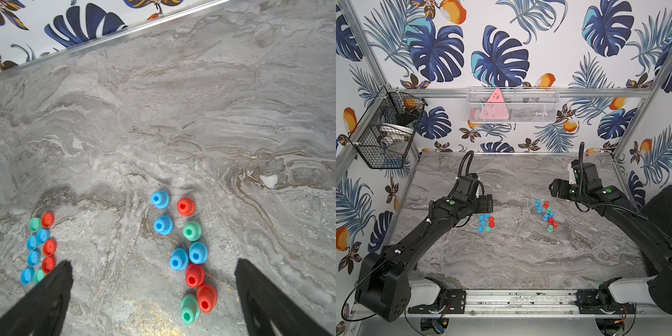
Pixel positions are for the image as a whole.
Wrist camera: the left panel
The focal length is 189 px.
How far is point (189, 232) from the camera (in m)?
0.256
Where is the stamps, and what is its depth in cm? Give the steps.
Position in the image: (179, 258)
Edge pixels: (179, 248), (179, 270)
Span in pixels = 270 - 248 = 22 px
Real span ≈ 2.8 cm
Depth = focal length × real span / span in pixels = 189 × 2.8 / 22 = 24.1 cm
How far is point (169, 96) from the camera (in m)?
0.352
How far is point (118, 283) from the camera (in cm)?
29.9
